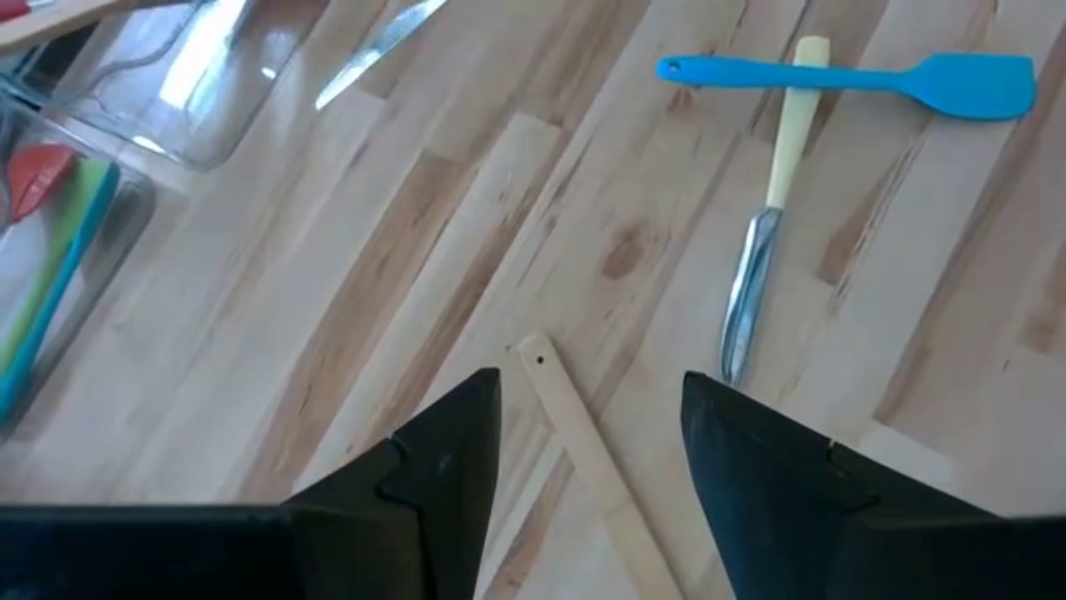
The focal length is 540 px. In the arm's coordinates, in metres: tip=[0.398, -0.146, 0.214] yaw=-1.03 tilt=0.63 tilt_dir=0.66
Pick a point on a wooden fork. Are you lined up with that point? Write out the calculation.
Wooden fork: pixel (587, 454)
Where the gripper would land, going straight down: (587, 438)
Gap right in the image ≈ 0.000 m
Gap up in the image ≈ -0.008 m
Image right, in the arm's axes = (cos(yaw), sin(yaw)) = (cos(-1.03), sin(-1.03)) = (0.515, -0.857)
Image up, in the arm's axes = (-sin(yaw), cos(yaw)) = (0.857, 0.515)
Move = gap right * image right + gap up * image up = 0.000 * (0.515, -0.857) + (-0.008) * (0.857, 0.515) = (-0.007, -0.004) m
Target = tip + move = (0.398, -0.146) + (-0.007, -0.004) = (0.391, -0.150) m
Length of the move = sqrt((-0.007)^2 + (-0.004)^2) = 0.008 m
Lined up (within 0.02 m)? 0.008 < 0.02, so yes
